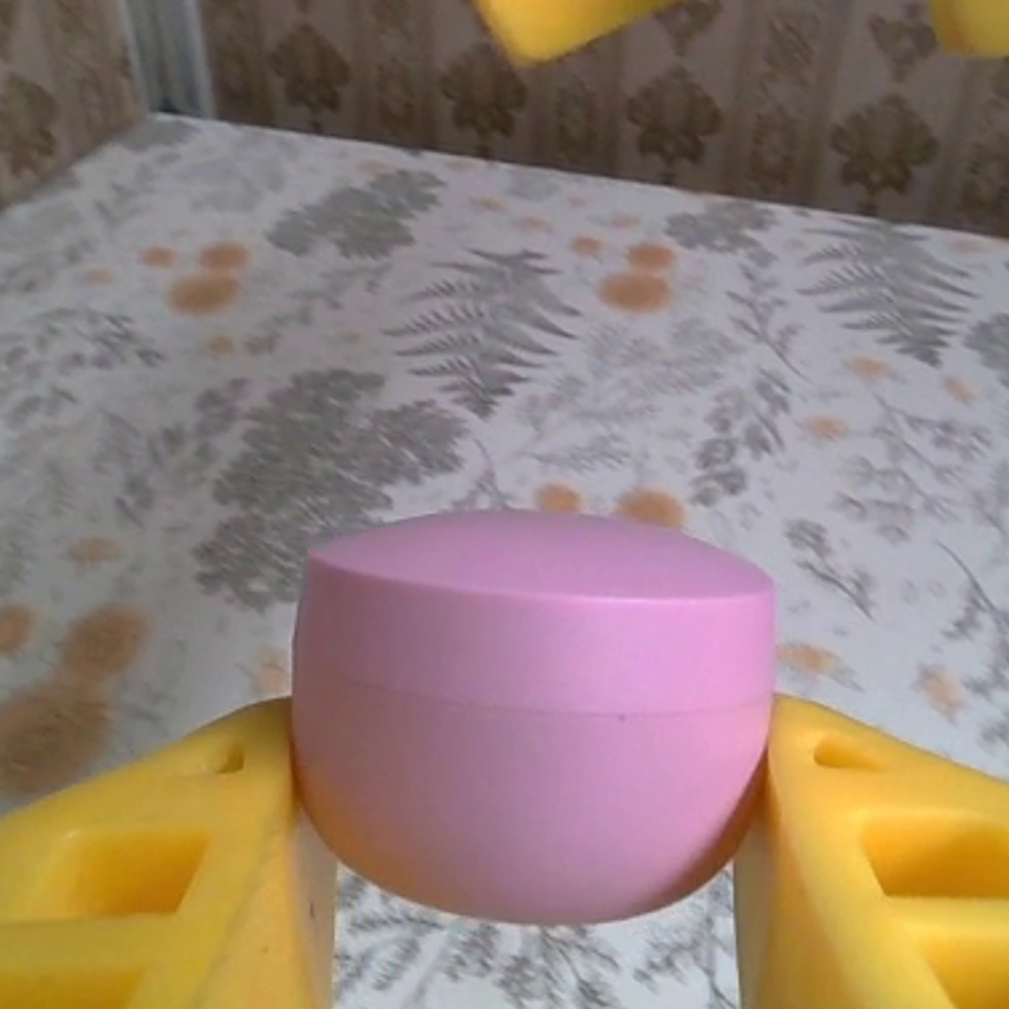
the pink charging case near column 533, row 697 measured width: 4 cm.
camera range to the pink charging case near column 533, row 697: 7 cm.
